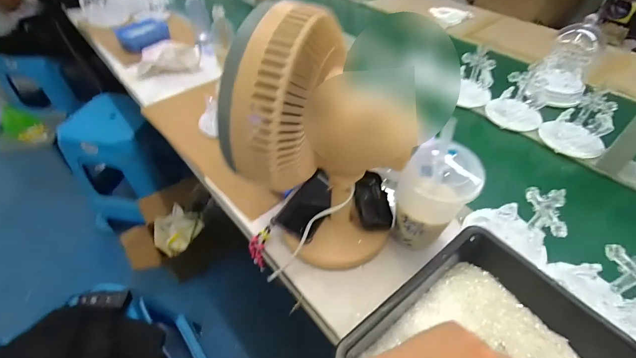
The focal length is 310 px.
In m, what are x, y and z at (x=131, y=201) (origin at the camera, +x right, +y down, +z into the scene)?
(-0.873, 0.107, 1.483)

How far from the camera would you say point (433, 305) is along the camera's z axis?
421 mm

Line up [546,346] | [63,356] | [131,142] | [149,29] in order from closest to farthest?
1. [546,346]
2. [63,356]
3. [149,29]
4. [131,142]

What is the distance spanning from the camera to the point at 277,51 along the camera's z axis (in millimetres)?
292

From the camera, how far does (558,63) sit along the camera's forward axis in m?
0.768

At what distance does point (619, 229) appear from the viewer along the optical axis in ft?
2.007

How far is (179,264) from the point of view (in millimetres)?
1253

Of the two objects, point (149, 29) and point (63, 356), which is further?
point (149, 29)

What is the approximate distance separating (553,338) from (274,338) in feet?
3.419

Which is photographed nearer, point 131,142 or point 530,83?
point 530,83

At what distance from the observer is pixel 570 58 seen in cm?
74.8

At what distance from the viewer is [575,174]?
0.693m

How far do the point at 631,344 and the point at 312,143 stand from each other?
0.426 meters

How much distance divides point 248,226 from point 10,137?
1.583m

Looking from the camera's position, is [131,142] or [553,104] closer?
[553,104]

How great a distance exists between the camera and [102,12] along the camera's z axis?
3.685 feet

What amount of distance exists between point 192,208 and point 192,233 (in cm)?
15.4

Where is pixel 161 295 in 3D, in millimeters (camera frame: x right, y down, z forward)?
(-611, 456, 1241)

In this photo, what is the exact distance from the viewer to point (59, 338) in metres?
0.538

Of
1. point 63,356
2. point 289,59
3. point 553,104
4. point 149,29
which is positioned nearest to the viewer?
point 289,59

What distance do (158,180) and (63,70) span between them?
1.000 meters

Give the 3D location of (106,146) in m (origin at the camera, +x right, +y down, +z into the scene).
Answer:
(-0.760, -0.118, 1.134)

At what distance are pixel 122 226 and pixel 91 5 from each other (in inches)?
36.20
